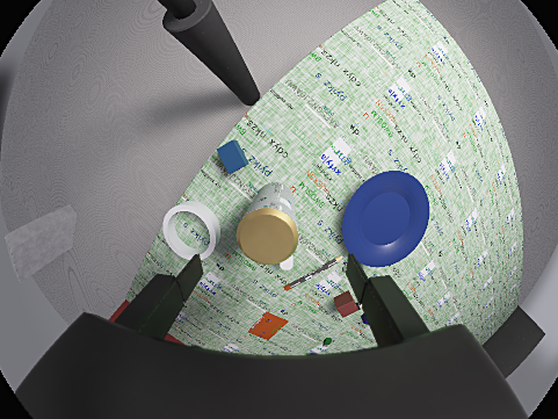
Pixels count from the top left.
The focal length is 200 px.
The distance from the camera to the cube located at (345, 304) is 30.8 cm.
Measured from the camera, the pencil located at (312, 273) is 31.6 cm away.
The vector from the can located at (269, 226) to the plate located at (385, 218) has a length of 22.0 cm.
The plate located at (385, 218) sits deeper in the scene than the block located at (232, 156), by 4.0 cm.
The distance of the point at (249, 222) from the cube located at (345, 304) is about 25.7 cm.
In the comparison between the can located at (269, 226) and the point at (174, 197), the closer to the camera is the can located at (269, 226).
